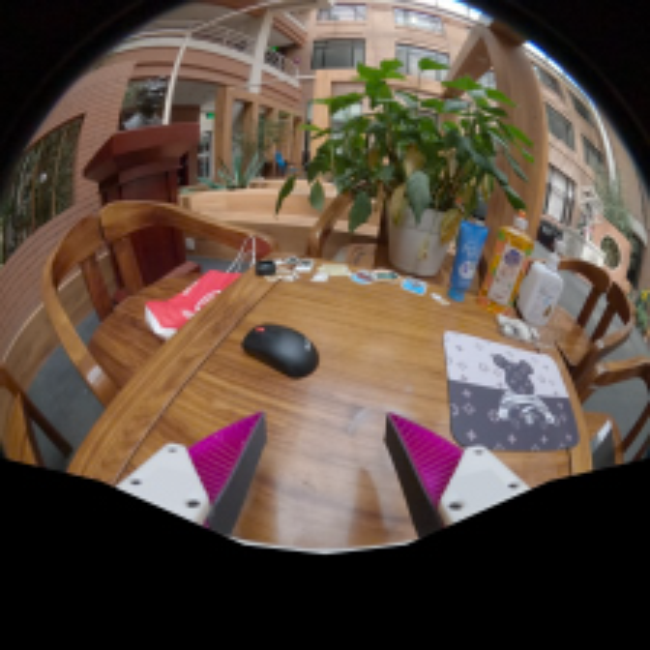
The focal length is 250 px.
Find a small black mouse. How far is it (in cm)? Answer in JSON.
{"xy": [288, 349], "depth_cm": 29.1}
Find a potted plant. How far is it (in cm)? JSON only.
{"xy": [430, 161], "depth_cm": 73.8}
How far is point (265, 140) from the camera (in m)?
4.717
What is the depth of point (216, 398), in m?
0.254
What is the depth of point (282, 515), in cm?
16.2
